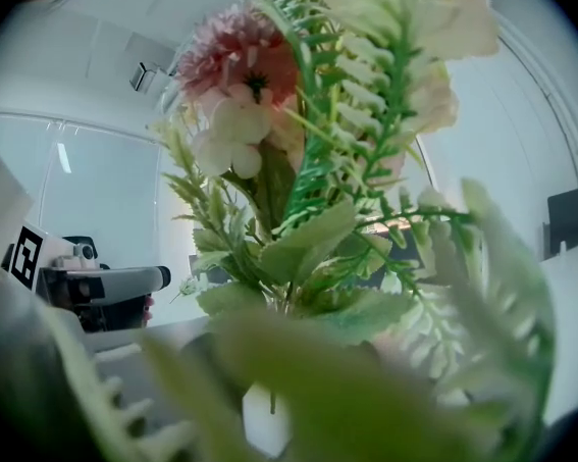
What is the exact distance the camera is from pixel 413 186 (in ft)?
2.098

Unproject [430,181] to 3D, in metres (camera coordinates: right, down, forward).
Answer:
(0.716, -0.249, 0.591)

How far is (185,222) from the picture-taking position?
153.2cm

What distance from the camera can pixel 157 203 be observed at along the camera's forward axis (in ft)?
4.354

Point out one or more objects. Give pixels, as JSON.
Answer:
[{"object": "flowers", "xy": [265, 122]}]

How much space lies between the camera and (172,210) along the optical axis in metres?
1.443

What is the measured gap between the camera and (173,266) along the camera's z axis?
138.7cm

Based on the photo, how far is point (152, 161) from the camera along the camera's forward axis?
1.289 metres

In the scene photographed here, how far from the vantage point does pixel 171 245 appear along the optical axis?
140.3 centimetres

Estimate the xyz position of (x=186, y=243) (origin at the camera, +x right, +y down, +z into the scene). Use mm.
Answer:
(-1137, 140, 1519)

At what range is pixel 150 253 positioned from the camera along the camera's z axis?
123.2 centimetres
